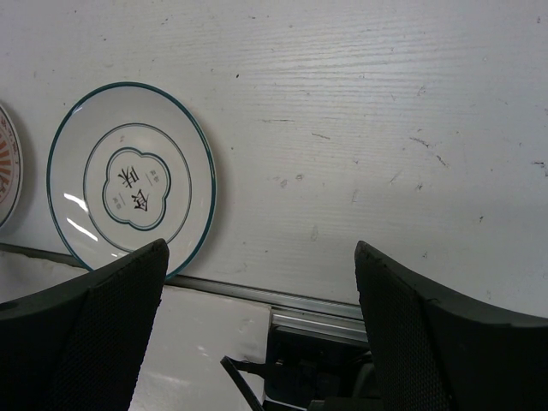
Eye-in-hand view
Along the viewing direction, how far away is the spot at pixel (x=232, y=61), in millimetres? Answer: 304 mm
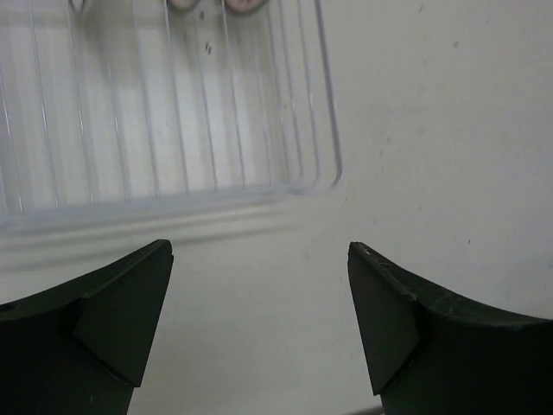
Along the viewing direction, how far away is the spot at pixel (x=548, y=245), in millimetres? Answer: 522 mm
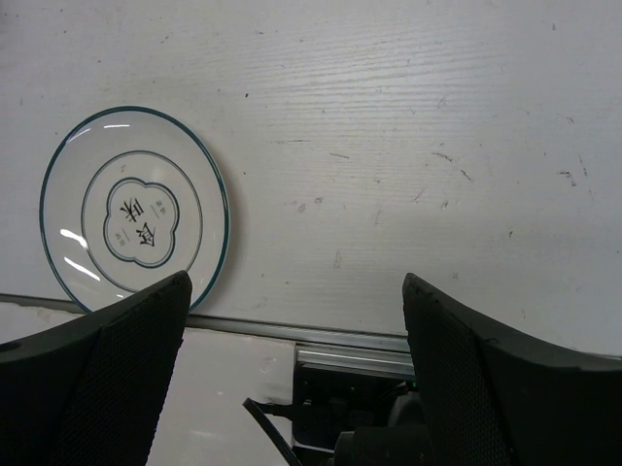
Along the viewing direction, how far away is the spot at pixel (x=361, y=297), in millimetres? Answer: 308 mm
